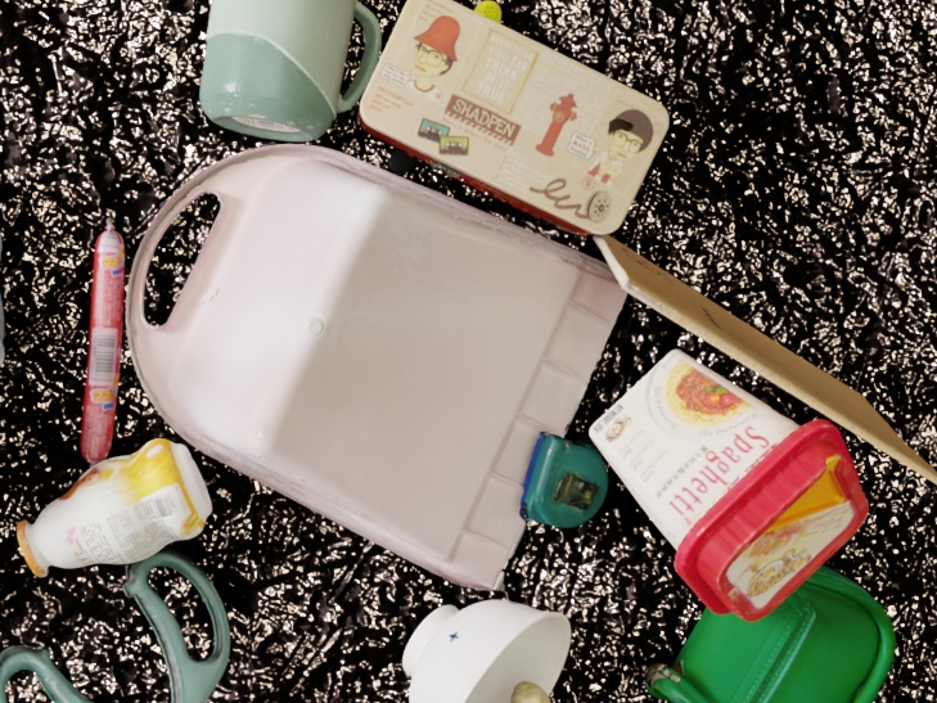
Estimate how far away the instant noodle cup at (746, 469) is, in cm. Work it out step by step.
Endpoints: (642, 377), (819, 567)
Real span ≈ 15.2 cm
Apparent span = √((819 − 642)² + (567 − 377)²) = 260 px
Focal length ≈ 1180 px
Distance from the camera = focal length × real span / apparent span = 1180 × 15.2 / 260 = 69.0 cm
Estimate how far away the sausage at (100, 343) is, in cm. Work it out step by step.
Endpoints: (111, 223), (94, 462)
Real span ≈ 14.6 cm
Apparent span = √((111 − 94)² + (462 − 223)²) = 240 px
Distance from the camera = focal length × real span / apparent span = 1180 × 14.6 / 240 = 71.8 cm
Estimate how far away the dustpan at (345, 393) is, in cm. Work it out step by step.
Endpoints: (136, 247), (563, 434)
Real span ≈ 29.2 cm
Apparent span = √((563 − 136)² + (434 − 247)²) = 466 px
Distance from the camera = focal length × real span / apparent span = 1180 × 29.2 / 466 = 73.9 cm
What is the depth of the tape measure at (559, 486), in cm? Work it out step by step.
Endpoints: (579, 444), (553, 526)
Real span ≈ 5.4 cm
Apparent span = √((579 − 553)² + (526 − 444)²) = 86 px
Distance from the camera = focal length × real span / apparent span = 1180 × 5.4 / 86 = 74.1 cm
